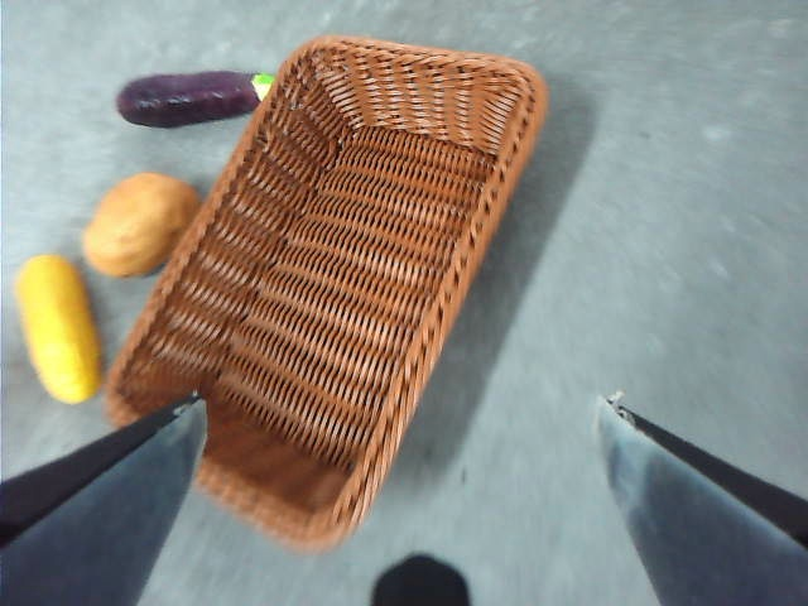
direction to move the purple eggplant seen at x=167, y=100 to reach the brown wicker basket seen at x=304, y=303, left or right: right
For the brown wicker basket seen at x=304, y=303 to get to the yellow corn cob seen at x=52, y=296, it must be dragged across the image to the left.
Along the image's vertical axis, the yellow corn cob seen at x=52, y=296 is displaced from the purple eggplant seen at x=167, y=100 in this direction: down.
